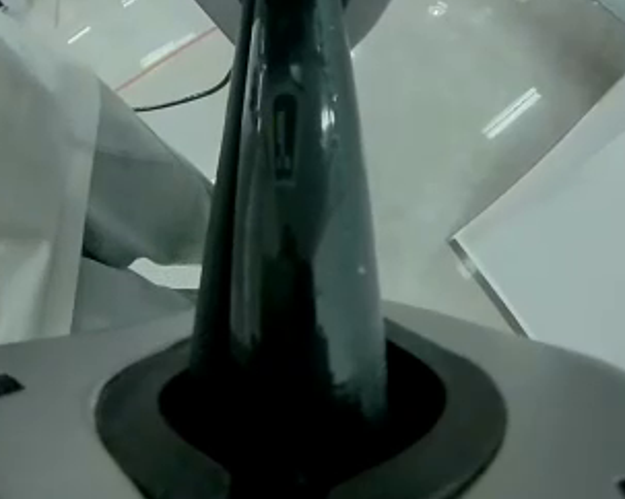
Q: what depth is point (498, 267) at
A: 88.6 cm
Q: How far away does point (190, 69) sit from the point where this was shot?
A: 125.9 cm
Q: Along the viewing direction, how far away is point (440, 29)?
A: 109.0 cm
Q: Let me know whether point (419, 128) is farther from the camera than 200 cm.
A: no
Q: What distance separates point (498, 267) from point (440, 29)?
A: 103.4 cm
Q: How much distance lies between point (170, 29) and point (419, 128), point to point?
A: 143.3 cm
Q: Tell me the distance between the camera and point (543, 149).
A: 97.7 cm
